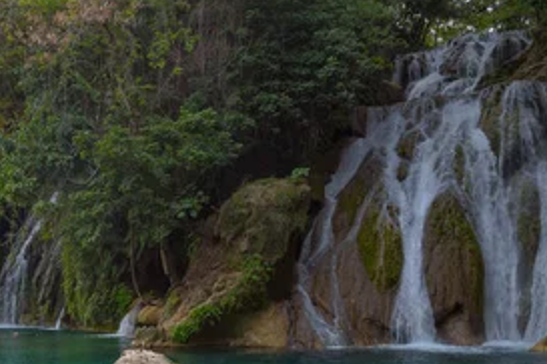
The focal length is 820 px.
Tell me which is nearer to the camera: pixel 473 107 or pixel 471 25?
pixel 473 107

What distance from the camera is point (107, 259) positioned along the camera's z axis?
19957mm

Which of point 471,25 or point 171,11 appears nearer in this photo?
point 171,11

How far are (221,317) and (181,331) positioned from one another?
0.93 meters

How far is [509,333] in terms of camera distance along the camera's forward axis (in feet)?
55.2

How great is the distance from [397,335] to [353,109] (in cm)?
687

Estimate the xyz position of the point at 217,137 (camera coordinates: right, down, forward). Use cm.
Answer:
(-129, -103, 1887)

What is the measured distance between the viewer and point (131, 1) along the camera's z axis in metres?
19.3

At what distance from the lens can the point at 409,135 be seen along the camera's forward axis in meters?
20.6

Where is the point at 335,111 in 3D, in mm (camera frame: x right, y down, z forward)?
(1548, -1818, 21629)

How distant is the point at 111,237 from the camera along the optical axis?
19157 millimetres

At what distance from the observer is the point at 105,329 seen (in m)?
21.0

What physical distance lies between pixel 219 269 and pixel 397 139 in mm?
5701

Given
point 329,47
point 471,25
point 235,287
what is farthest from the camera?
point 471,25

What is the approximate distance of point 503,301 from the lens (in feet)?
56.4

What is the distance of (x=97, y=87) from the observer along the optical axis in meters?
19.9

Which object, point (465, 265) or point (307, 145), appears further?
point (307, 145)

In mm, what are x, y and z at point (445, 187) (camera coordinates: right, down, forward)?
(3721, 118, 18814)

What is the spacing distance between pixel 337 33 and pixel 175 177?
560 centimetres

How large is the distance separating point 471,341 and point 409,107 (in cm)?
682

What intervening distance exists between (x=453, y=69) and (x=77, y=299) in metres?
12.0

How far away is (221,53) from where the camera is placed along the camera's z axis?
68.0 feet

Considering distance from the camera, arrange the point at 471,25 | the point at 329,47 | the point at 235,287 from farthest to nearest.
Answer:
the point at 471,25 > the point at 329,47 > the point at 235,287
